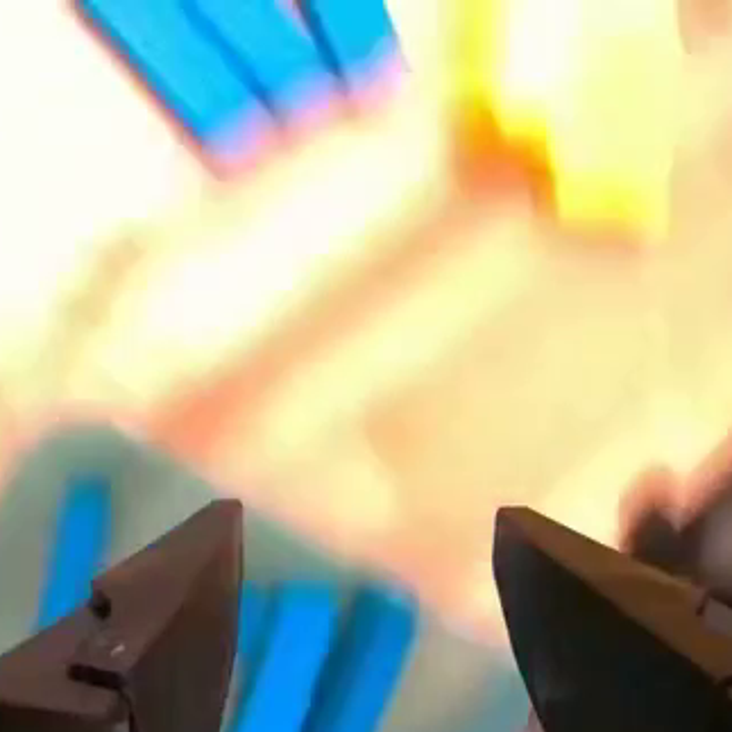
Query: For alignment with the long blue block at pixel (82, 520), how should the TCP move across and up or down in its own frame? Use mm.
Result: left: 87, then down: 68
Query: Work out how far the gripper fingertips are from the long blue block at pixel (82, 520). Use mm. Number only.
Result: 174
